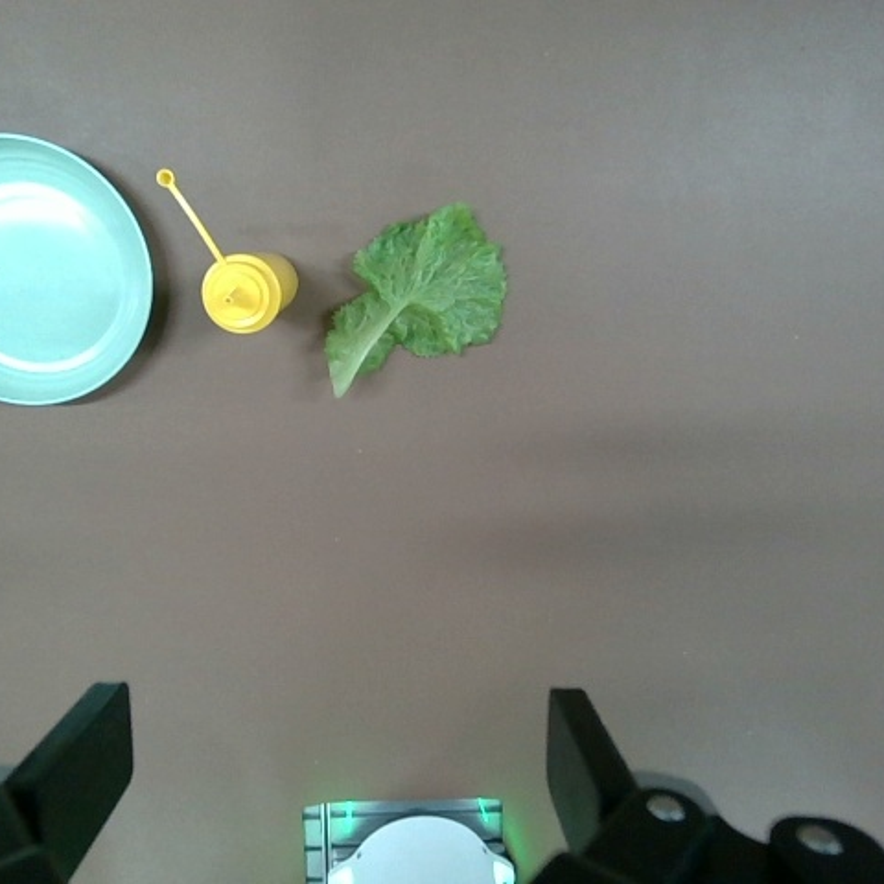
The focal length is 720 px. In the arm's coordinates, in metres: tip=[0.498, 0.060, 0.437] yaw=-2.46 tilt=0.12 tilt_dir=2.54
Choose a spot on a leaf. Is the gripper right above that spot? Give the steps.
Leaf: pixel (435, 275)
Where the gripper would land: (356, 395)
Offset right in the picture ≈ 0.062 m
Offset up in the picture ≈ 0.097 m
Picture right, in the arm's axes = (cos(yaw), sin(yaw)) = (cos(-2.46), sin(-2.46)) = (-0.777, -0.630)
Picture up, in the arm's axes = (-sin(yaw), cos(yaw)) = (0.630, -0.777)
Move = offset right * picture right + offset up * picture up = 0.062 * (-0.777, -0.630) + 0.097 * (0.630, -0.777) = (0.013, -0.114) m
Target = tip + move = (0.498, 0.060) + (0.013, -0.114) = (0.511, -0.054) m
Length of the move = sqrt(0.013^2 + (-0.114)^2) = 0.115 m
Lined up (within 0.02 m)? 0.115 >= 0.02, so no
